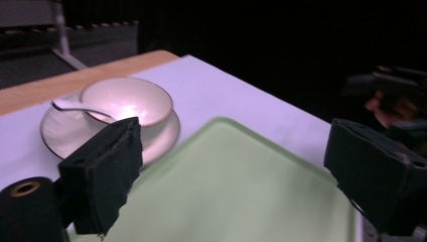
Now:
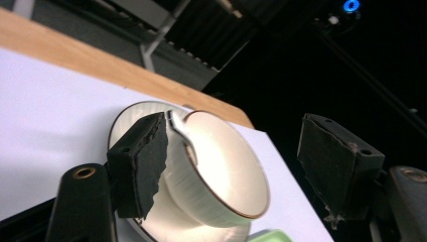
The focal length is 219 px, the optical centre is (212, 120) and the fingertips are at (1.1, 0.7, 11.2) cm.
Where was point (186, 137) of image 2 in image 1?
[83, 108]
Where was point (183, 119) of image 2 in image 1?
[78, 99]
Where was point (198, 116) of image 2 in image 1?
[94, 88]
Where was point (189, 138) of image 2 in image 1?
[88, 107]
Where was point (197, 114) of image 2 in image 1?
[91, 85]
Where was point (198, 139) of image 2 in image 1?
[101, 101]
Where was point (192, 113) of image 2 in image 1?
[86, 87]
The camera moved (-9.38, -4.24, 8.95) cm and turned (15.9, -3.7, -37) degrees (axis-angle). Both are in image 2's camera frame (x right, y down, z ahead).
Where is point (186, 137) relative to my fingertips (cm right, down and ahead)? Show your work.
Match in image 1: (83, 108)
Lens distortion: small
Without the rotation = (83, 108) rotated by (-15.9, 3.7, 37) degrees = (116, 97)
Parallax in x = 116 − 186 = -70 px
Pixels from centre = 116 − 212 = -96 px
Depth = (focal length × move right − pixels from centre × move ahead) / parallax = (219 × (-9.38) − (-96) × 8.95) / (-70) = (-2054.22 − (-859.2)) / (-70) = -1195.02 / (-70) = 17.1 cm
Right of the camera = (x − centre x) × depth / focal length = (186 − 212) × 17.1 / 219 = -2.0 cm
Down from the camera = (y − centre y) × depth / focal length = (137 − 120) × 17.1 / 219 = 1.3 cm
Offset = (right, down, depth) − fingertips = (-2.0, 1.3, 17.1) − (1.1, 0.7, 11.2) = (-3.1, 0.6, 5.9) cm
Is that point where the fingertips would close? no
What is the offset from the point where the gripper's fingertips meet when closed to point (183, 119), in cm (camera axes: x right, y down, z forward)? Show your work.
Match in image 1: (78, 99)
Lens distortion: small
Without the rotation = (78, 99) rotated by (-15.9, 3.7, 37) degrees = (119, 88)
Parallax in x = 119 − 183 = -64 px
Pixels from centre = 119 − 212 = -93 px
Depth = (focal length × move right − pixels from centre × move ahead) / parallax = (219 × (-9.38) − (-93) × 8.95) / (-64) = (-2054.22 − (-832.35)) / (-64) = -1221.87 / (-64) = 19.1 cm
Right of the camera = (x − centre x) × depth / focal length = (183 − 212) × 19.1 / 219 = -2.5 cm
Down from the camera = (y − centre y) × depth / focal length = (119 − 120) × 19.1 / 219 = -0.1 cm
Offset = (right, down, depth) − fingertips = (-2.5, -0.1, 19.1) − (1.1, 0.7, 11.2) = (-3.6, -0.8, 7.9) cm
Is that point where the fingertips would close? no
